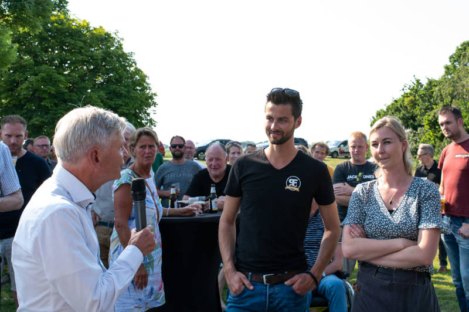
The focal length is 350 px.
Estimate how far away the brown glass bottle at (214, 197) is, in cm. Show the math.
Edges: (213, 183), (213, 212)
True size ≈ 33.9 cm
Apparent size = 212 - 183 = 29 px
Depth = focal length · true size / apparent size = 350 · 33.9 / 29 = 409.1 cm
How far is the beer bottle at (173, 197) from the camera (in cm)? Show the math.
Edges: (173, 184), (173, 208)
True size ≈ 32.2 cm
Apparent size = 208 - 184 = 24 px
Depth = focal length · true size / apparent size = 350 · 32.2 / 24 = 469.6 cm
